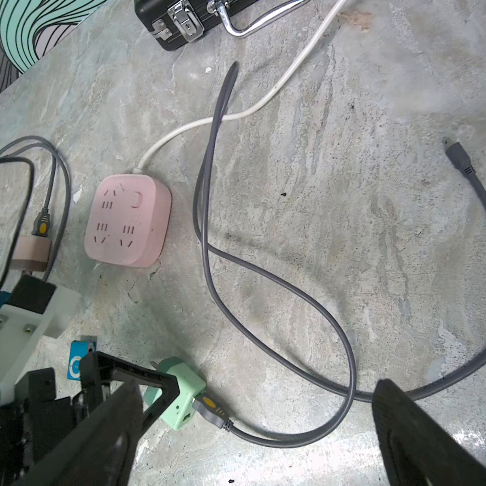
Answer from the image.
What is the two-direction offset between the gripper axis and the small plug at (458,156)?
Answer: Right: 162 mm / up: 46 mm.
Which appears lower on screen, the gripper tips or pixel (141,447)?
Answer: Pixel (141,447).
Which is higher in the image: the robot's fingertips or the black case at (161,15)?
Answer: The black case at (161,15).
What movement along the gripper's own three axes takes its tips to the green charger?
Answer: Left: 70 mm / down: 155 mm / forward: 94 mm.
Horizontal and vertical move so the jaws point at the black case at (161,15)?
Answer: Left: 115 mm / up: 167 mm.
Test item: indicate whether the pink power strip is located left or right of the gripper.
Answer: Left.
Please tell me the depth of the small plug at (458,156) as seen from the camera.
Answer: Roughly 219 mm.
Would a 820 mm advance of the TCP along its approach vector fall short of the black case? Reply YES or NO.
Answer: NO.
